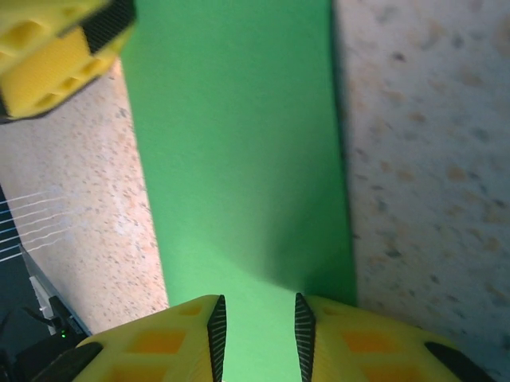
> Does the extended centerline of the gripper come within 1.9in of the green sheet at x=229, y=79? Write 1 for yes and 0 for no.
0
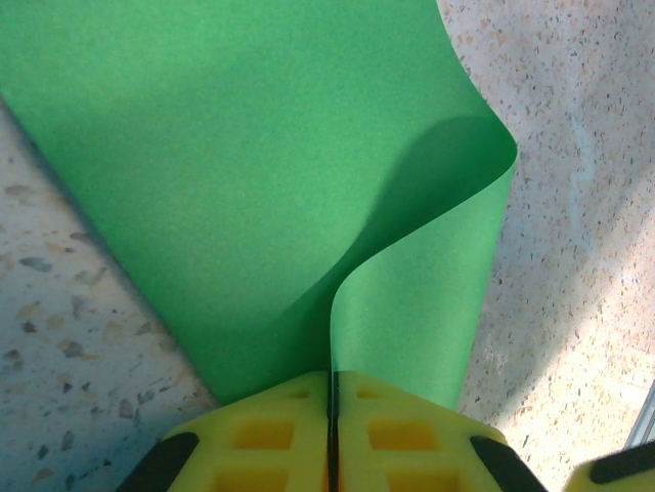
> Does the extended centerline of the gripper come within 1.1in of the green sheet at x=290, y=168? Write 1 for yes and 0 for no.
0
